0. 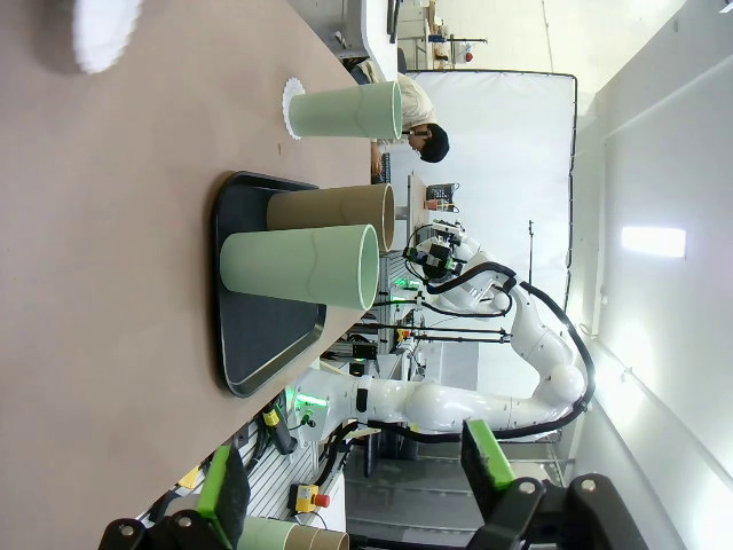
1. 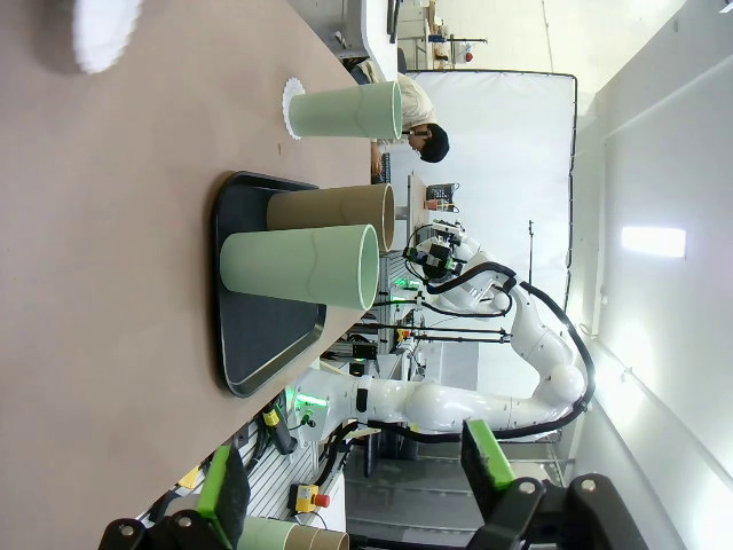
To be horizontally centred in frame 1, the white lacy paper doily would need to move right.
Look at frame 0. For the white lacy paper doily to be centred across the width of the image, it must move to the right.
